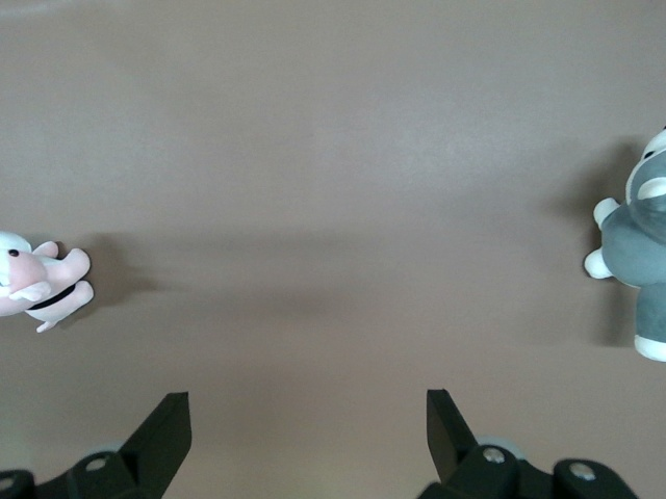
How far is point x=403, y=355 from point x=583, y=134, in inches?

15.8in

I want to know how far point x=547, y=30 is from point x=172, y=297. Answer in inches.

26.2in

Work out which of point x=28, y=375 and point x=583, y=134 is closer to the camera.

point x=583, y=134

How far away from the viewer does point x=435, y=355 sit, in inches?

24.2in

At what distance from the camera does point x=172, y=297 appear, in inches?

25.4in

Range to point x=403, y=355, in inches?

24.4in

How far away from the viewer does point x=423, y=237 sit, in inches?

23.2in

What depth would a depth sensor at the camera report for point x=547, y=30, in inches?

20.8in

